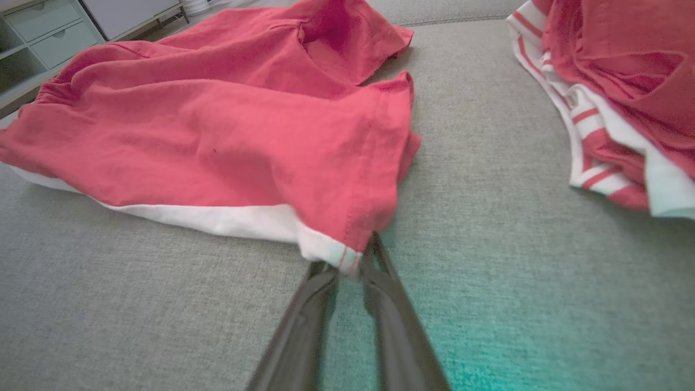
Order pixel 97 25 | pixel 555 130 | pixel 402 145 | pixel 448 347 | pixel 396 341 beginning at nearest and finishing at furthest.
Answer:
1. pixel 396 341
2. pixel 448 347
3. pixel 402 145
4. pixel 555 130
5. pixel 97 25

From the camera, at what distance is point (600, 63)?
0.415 feet

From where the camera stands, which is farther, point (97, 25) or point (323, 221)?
point (97, 25)

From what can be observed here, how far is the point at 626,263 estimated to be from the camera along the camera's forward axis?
3.78 inches

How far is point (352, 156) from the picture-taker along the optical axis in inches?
4.34

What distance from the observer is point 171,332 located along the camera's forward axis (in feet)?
0.35

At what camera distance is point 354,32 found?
0.597 ft

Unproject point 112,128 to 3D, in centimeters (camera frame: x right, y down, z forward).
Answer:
(-16.0, -6.0, 17.6)

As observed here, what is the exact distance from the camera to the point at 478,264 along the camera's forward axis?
0.10 meters

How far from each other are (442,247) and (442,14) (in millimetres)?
479

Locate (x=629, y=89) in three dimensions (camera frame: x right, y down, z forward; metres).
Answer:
(0.127, -0.058, 0.114)

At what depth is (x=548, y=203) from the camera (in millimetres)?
114

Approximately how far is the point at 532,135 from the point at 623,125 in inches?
1.47

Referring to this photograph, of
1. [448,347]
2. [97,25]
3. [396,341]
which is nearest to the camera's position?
[396,341]

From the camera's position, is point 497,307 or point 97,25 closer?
point 497,307

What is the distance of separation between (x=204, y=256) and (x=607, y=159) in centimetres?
18.2

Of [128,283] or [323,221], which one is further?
[128,283]

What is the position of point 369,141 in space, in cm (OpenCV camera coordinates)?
(0.9, -3.3, 11.5)

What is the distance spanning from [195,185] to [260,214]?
0.05m

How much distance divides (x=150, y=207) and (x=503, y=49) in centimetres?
27.2

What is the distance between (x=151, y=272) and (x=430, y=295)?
12.7cm

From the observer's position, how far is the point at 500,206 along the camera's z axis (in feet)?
0.38

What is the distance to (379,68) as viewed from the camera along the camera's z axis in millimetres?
207
